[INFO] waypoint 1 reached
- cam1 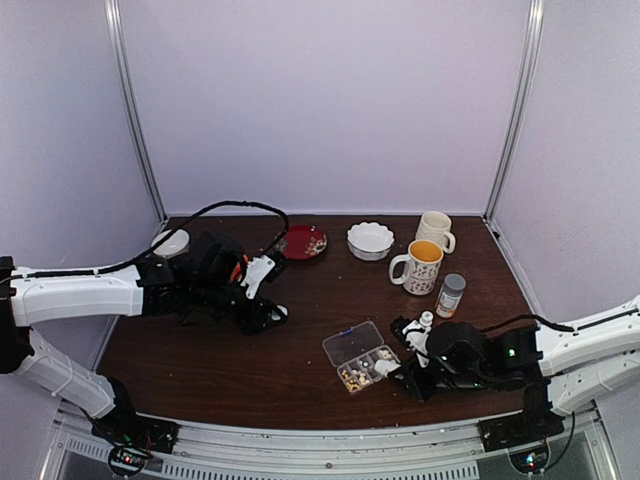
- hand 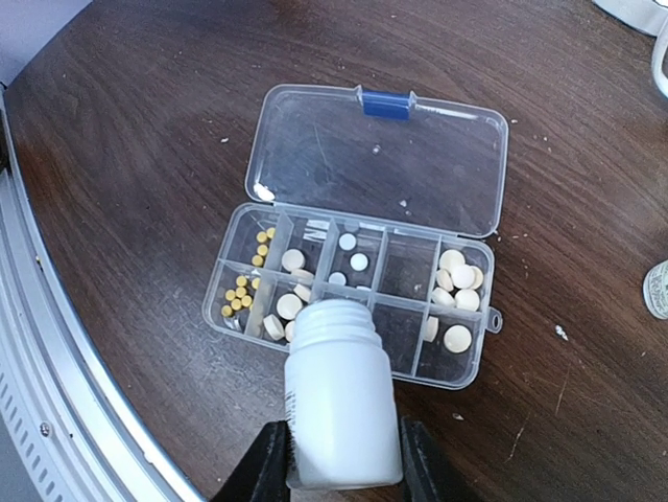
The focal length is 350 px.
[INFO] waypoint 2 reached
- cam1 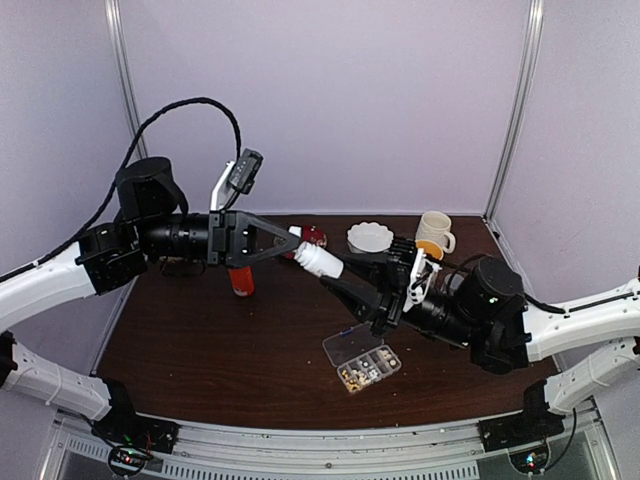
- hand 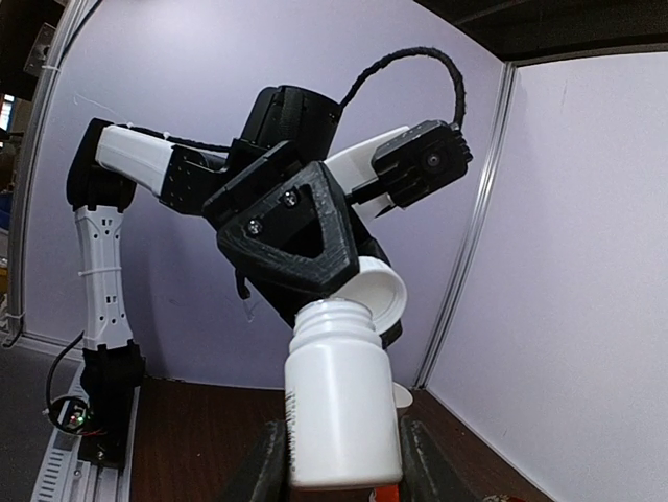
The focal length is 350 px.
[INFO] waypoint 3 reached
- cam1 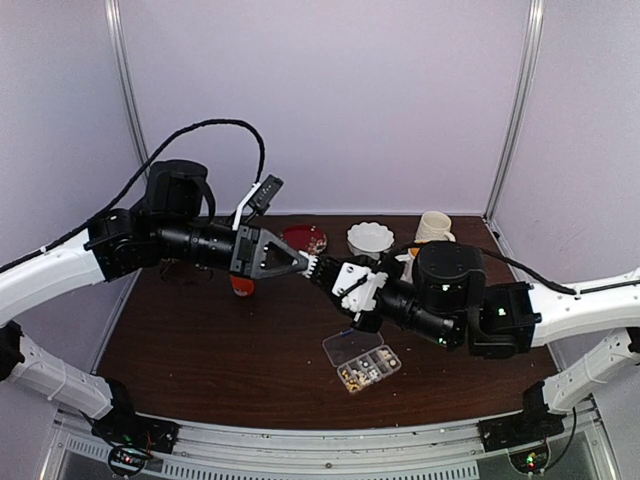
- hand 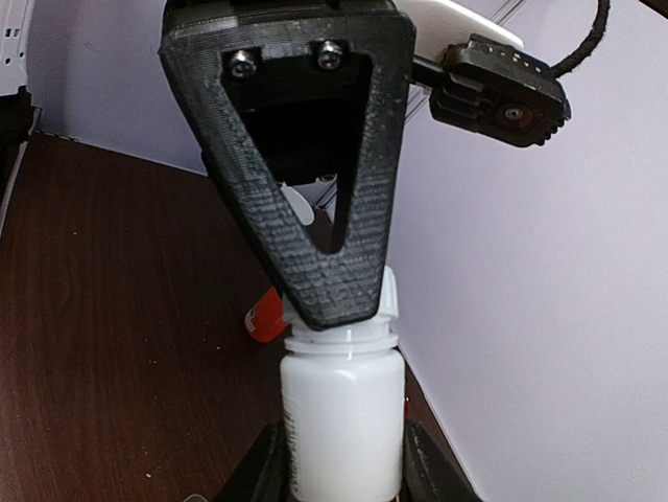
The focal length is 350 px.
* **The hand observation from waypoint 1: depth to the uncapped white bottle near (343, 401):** 3.3in
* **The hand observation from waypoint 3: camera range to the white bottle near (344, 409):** 3.1in
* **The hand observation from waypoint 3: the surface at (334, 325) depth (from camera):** 2.8in
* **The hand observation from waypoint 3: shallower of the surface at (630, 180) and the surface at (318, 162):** the surface at (318, 162)
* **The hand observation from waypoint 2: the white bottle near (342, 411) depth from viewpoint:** 3.2in
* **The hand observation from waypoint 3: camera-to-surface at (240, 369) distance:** 17.1in
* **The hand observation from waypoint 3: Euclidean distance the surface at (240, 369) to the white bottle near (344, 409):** 15.7in
